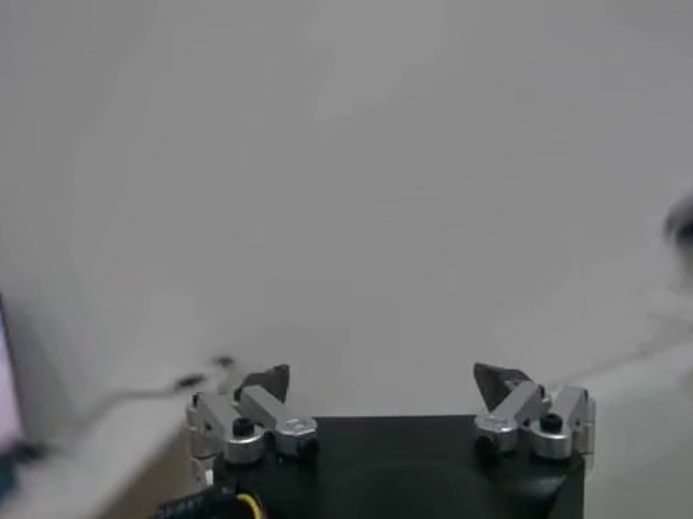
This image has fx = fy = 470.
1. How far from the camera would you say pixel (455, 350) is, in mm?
That's 661 mm.
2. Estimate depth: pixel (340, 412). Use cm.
It's 69.0 cm away.
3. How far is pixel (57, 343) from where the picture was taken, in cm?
72.7 cm from the camera.
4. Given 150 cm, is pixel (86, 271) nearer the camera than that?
yes
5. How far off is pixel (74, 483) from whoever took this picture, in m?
Approximately 0.378 m.
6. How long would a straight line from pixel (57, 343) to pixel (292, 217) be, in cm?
42.6 cm or so.
